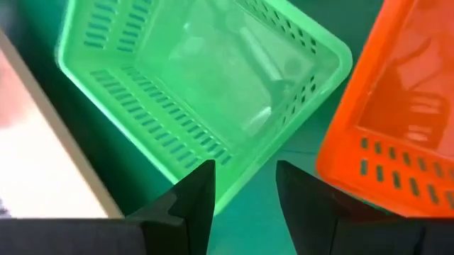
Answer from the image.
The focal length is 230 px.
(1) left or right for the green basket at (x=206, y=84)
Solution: left
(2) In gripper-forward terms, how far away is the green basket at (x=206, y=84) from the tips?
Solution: 0.088 m
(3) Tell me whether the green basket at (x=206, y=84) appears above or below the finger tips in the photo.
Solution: above
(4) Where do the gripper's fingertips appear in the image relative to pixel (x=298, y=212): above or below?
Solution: above
